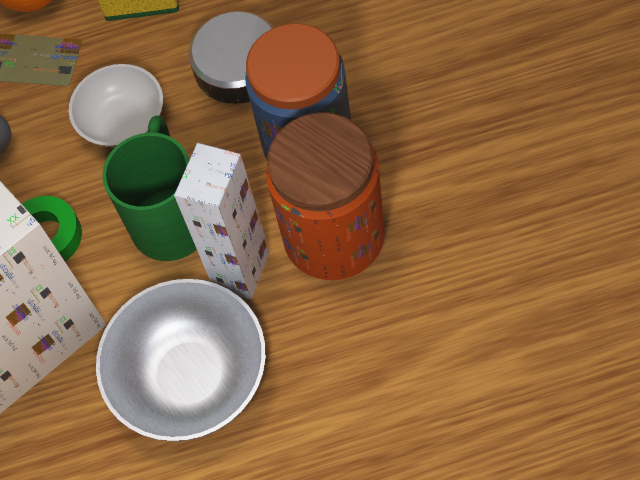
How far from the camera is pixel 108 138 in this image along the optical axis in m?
1.090

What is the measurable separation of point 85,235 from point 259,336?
0.205 m

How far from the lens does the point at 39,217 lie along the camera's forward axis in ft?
3.463

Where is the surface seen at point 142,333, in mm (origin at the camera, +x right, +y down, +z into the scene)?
(-148, 78, 993)

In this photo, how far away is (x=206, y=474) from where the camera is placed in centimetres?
94.9

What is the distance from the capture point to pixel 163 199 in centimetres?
105.8

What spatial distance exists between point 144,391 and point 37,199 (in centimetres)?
20.5

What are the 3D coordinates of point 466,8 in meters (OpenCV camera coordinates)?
(0.138, -0.218, 1.124)

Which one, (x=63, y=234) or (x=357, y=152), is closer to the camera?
(x=357, y=152)

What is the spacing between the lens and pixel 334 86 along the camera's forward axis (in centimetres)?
96.0

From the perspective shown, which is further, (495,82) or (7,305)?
(495,82)

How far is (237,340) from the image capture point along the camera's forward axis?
98.5 cm

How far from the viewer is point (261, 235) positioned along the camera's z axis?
0.990 meters

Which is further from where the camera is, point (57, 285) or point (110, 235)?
point (110, 235)

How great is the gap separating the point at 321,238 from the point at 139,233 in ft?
0.533

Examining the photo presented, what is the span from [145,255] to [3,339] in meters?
0.169

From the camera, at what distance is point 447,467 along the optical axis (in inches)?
36.79
